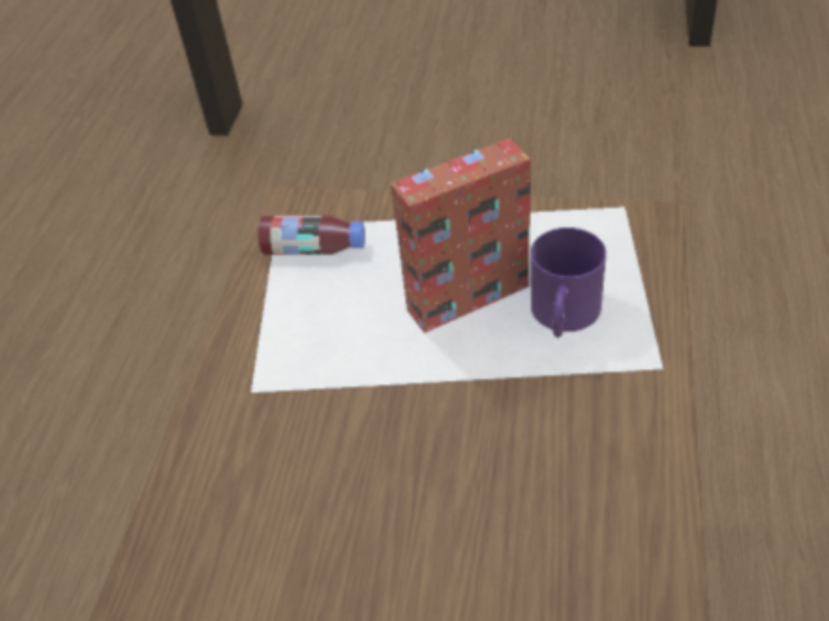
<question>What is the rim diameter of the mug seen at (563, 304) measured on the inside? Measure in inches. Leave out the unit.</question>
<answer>2.9</answer>
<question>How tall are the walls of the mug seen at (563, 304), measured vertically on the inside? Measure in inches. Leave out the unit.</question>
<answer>3.0</answer>
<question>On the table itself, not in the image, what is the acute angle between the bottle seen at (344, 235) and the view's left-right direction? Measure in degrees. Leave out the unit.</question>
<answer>5</answer>
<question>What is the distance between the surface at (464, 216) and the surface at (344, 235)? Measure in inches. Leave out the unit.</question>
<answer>7.9</answer>
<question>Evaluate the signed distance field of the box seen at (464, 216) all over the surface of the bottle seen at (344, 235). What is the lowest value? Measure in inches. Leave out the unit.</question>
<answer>4.0</answer>
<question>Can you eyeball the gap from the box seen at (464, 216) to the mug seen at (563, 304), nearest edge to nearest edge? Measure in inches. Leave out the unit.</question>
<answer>0.4</answer>
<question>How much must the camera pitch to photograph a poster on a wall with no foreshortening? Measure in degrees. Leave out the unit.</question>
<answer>45</answer>
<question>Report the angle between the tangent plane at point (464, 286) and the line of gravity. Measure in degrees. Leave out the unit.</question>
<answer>0</answer>
